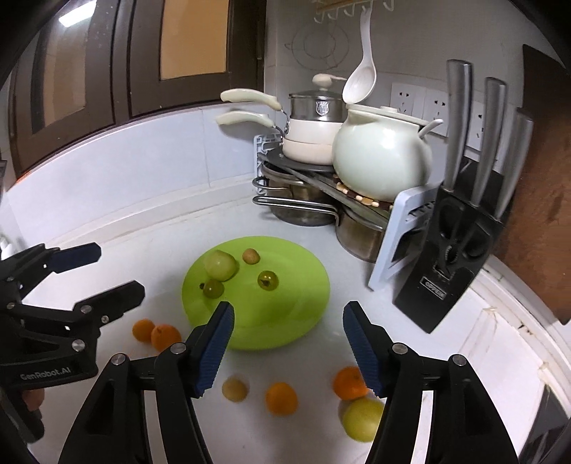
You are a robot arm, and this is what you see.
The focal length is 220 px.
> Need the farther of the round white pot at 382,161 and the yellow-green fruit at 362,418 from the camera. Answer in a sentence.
Given the round white pot at 382,161 and the yellow-green fruit at 362,418, the farther one from the lens is the round white pot.
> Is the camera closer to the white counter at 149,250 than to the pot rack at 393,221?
No
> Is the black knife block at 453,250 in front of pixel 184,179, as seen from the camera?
Yes
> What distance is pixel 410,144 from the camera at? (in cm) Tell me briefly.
Pixel 410,144 lies at roughly 22.3 centimeters from the camera.
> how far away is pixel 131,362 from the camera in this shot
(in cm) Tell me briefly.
The range from the camera to pixel 131,362 is 6.2 centimeters.
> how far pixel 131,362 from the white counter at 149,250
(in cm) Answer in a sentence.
The 3D distance between pixel 131,362 and the white counter at 149,250 comes to 39.9 centimeters.
